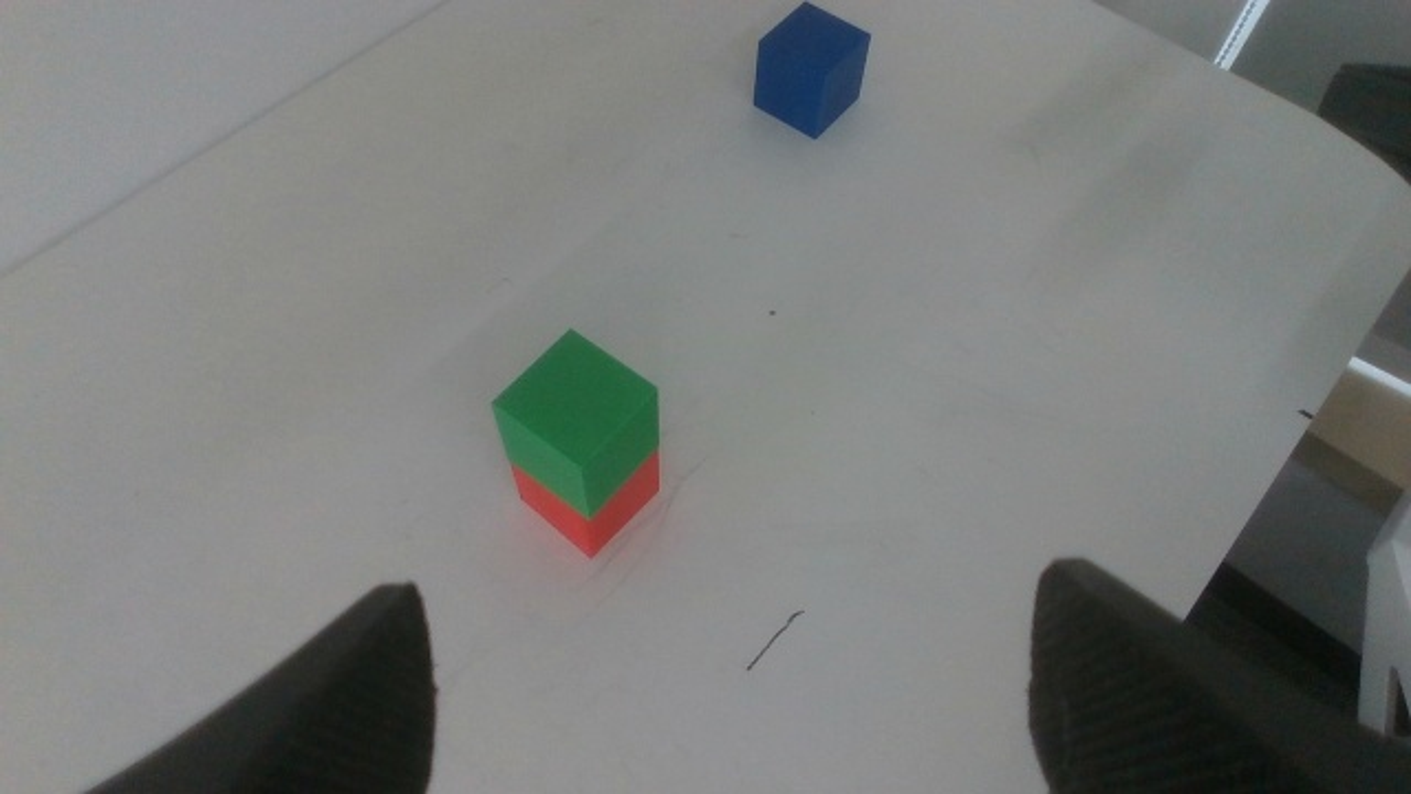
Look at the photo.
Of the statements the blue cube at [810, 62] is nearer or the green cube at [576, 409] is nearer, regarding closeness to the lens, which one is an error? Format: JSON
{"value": "the blue cube is nearer"}
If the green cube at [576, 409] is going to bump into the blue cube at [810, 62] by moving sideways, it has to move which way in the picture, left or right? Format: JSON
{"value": "right"}
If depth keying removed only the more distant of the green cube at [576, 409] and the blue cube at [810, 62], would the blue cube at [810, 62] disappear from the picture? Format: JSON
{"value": "yes"}
